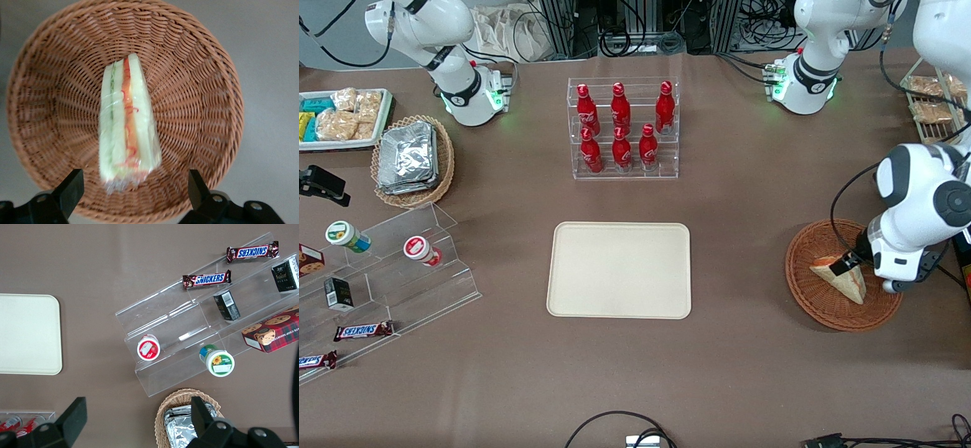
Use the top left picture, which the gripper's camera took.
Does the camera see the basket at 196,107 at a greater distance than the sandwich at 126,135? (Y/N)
Y.
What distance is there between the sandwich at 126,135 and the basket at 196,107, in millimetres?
I'd say 129 millimetres.
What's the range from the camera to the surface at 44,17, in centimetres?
Around 25.1 centimetres.
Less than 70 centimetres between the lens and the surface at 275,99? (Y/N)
Y.
